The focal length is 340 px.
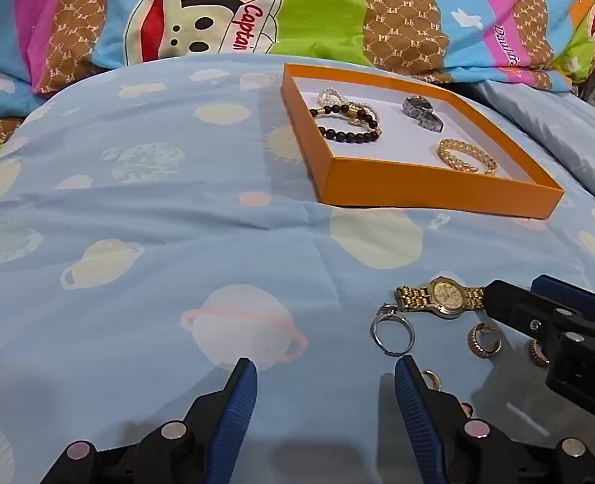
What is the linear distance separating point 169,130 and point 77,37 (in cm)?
31.5

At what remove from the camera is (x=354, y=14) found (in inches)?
17.31

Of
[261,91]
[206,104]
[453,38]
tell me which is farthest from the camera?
[453,38]

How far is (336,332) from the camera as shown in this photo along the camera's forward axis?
13.9 centimetres

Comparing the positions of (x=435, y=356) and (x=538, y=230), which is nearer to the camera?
(x=435, y=356)

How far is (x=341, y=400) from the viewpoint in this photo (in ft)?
0.385

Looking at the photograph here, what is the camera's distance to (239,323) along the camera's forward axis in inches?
5.38

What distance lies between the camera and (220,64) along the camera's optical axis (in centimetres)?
36.6

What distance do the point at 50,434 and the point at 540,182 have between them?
364 millimetres

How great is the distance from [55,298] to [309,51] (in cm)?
42.9

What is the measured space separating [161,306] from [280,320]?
0.170ft

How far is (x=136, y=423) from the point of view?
0.100 meters

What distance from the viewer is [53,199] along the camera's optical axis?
177mm

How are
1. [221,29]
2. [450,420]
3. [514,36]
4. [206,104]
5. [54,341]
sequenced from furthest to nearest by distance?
1. [514,36]
2. [221,29]
3. [206,104]
4. [54,341]
5. [450,420]

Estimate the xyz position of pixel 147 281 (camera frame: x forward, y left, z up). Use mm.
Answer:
(145, 69, -17)

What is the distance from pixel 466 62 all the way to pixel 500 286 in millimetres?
512

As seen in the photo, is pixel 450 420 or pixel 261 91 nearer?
pixel 450 420

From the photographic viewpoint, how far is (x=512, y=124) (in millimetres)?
429

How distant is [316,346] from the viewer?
13.3cm

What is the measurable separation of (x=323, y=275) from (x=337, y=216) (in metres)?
0.043

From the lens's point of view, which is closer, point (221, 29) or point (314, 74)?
point (314, 74)

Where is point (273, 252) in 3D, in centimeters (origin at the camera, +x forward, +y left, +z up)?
(16.7, 1.2, -0.5)

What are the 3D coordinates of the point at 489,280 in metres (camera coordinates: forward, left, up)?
(0.172, -0.109, -0.020)
